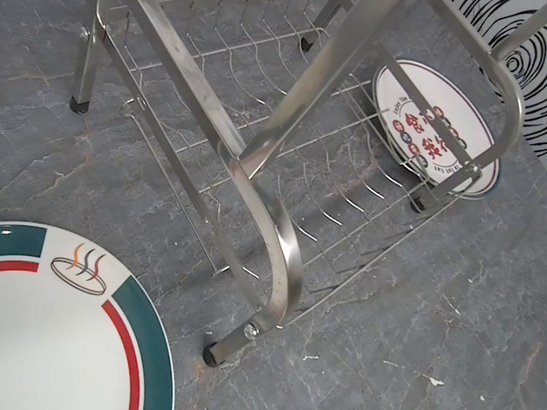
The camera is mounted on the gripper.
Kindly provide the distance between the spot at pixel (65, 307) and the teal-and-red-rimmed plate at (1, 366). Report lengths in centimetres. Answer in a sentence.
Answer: The segment joining the spot at pixel (65, 307) and the teal-and-red-rimmed plate at (1, 366) has a length of 5.0 centimetres.
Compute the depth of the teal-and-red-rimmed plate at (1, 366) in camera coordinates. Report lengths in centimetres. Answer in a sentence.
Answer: The estimated depth of the teal-and-red-rimmed plate at (1, 366) from the camera is 25.7 centimetres.
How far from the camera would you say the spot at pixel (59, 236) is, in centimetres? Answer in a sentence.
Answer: The spot at pixel (59, 236) appears at a camera distance of 29.1 centimetres.
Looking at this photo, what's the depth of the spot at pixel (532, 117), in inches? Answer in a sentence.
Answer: The depth of the spot at pixel (532, 117) is 31.3 inches.
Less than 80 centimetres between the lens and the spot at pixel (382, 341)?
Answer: yep
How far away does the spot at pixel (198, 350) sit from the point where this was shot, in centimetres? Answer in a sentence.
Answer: In this image, the depth of the spot at pixel (198, 350) is roughly 33.3 centimetres.
